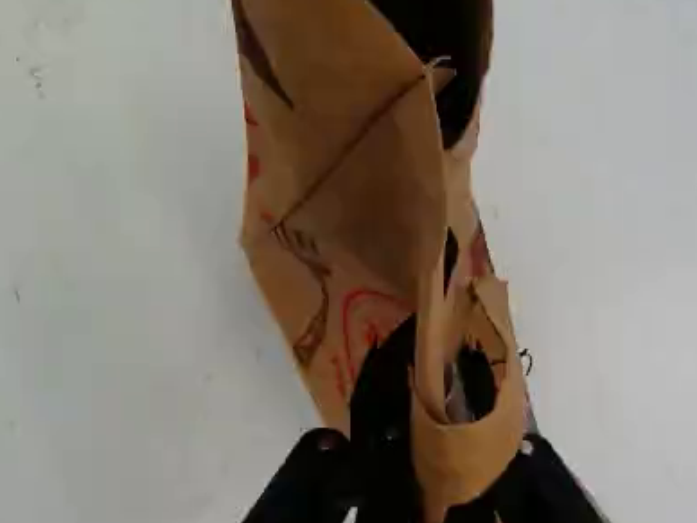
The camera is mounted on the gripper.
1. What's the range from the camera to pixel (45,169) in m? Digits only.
0.408
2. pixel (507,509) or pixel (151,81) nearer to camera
pixel (507,509)
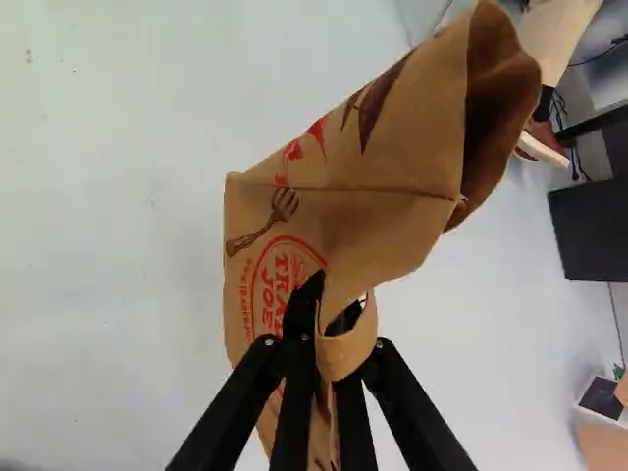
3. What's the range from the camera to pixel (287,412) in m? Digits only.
0.093
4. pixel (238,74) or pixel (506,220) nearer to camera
pixel (238,74)
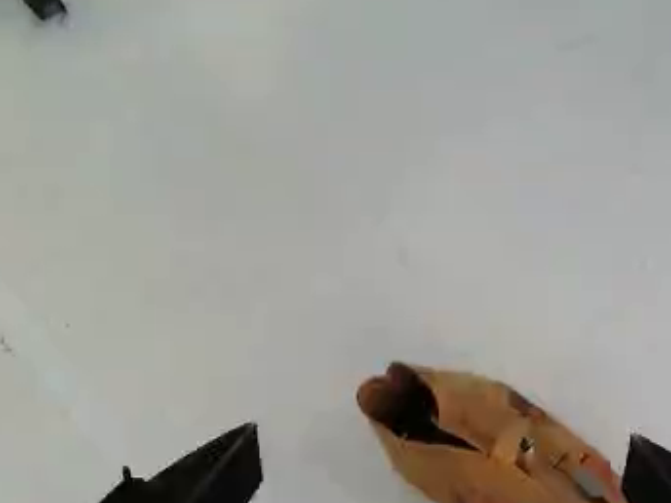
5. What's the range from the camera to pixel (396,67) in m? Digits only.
0.983
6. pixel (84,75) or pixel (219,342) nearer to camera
pixel (219,342)
